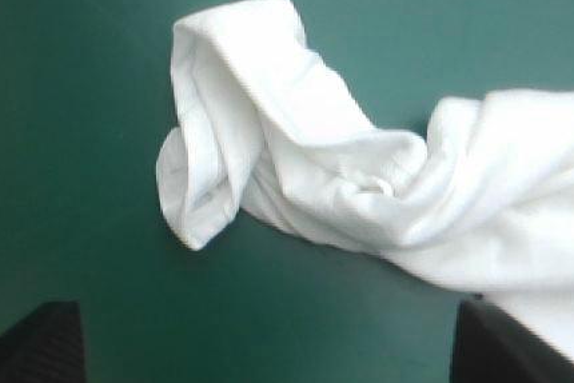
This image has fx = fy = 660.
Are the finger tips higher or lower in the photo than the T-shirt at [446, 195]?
lower
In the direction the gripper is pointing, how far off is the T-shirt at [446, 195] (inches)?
5.5
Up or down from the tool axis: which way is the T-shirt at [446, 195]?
down
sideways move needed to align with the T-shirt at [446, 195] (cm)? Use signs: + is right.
+7.1
